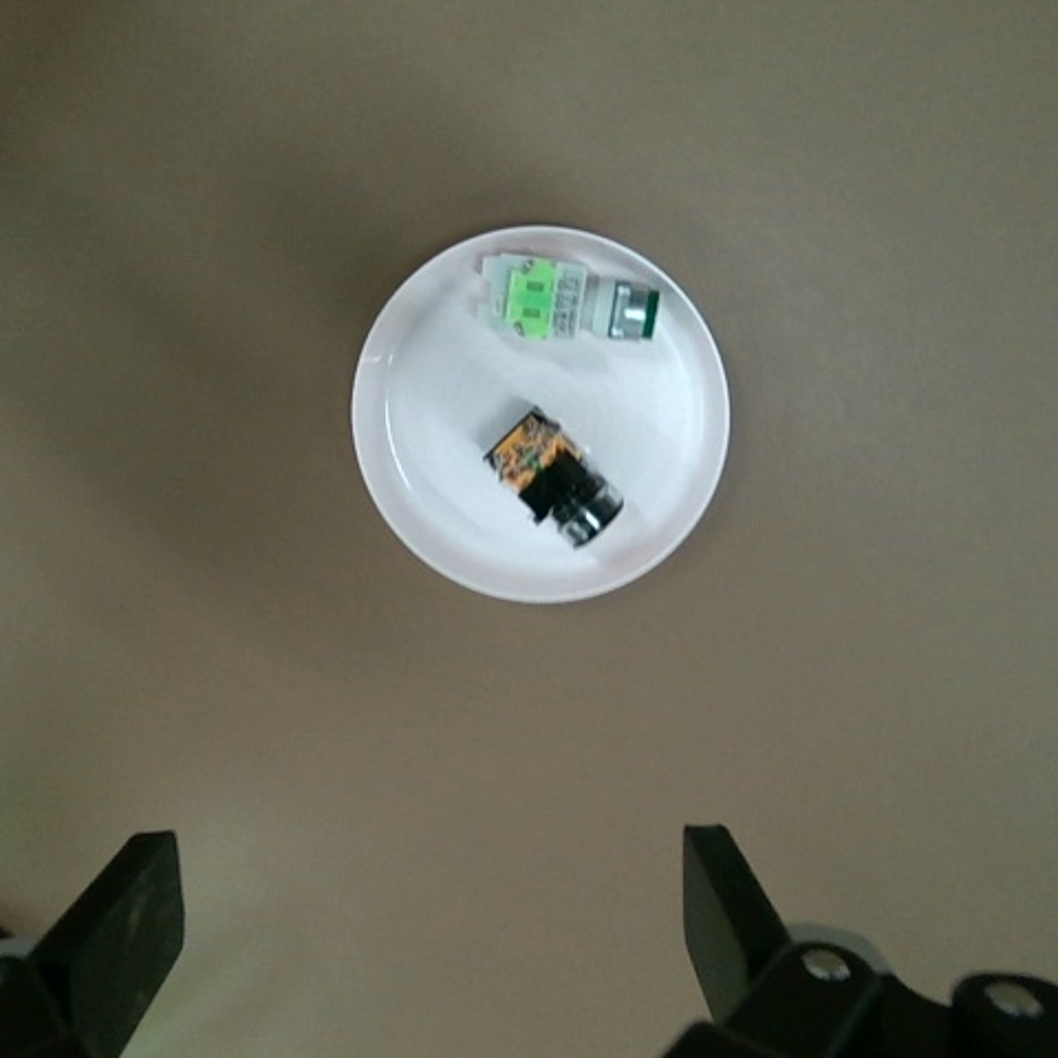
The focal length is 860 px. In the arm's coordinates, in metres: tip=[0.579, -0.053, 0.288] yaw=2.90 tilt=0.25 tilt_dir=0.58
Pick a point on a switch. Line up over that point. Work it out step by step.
Switch: at (552, 472)
Where the gripper would land: (552, 497)
Offset right in the image ~ -0.001 m
Offset up in the image ~ 0.011 m
Image right, in the arm's axes = (cos(yaw), sin(yaw)) = (cos(2.90), sin(2.90)) = (-0.971, 0.239)
Image up, in the arm's axes = (-sin(yaw), cos(yaw)) = (-0.239, -0.971)
Move = offset right * image right + offset up * image up = -0.001 * (-0.971, 0.239) + 0.011 * (-0.239, -0.971) = (-0.002, -0.011) m
Goal = tip + move = (0.579, -0.053) + (-0.002, -0.011) = (0.577, -0.064) m
Length of the move = sqrt((-0.002)**2 + (-0.011)**2) = 0.011 m
Lined up already (within 0.02 m)? 0.011 < 0.02, so yes
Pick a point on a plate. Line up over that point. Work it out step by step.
Plate: at (435, 455)
Where the gripper would land: (552, 497)
Offset right in the image ~ -0.063 m
Offset up in the image ~ 0.014 m
Image right, in the arm's axes = (cos(yaw), sin(yaw)) = (cos(2.90), sin(2.90)) = (-0.971, 0.239)
Image up, in the arm's axes = (-sin(yaw), cos(yaw)) = (-0.239, -0.971)
Move = offset right * image right + offset up * image up = -0.063 * (-0.971, 0.239) + 0.014 * (-0.239, -0.971) = (0.058, -0.029) m
Goal = tip + move = (0.579, -0.053) + (0.058, -0.029) = (0.637, -0.082) m
Length of the move = sqrt(0.058**2 + (-0.029)**2) = 0.065 m
Lined up already (within 0.02 m)? 0.065 >= 0.02, so no
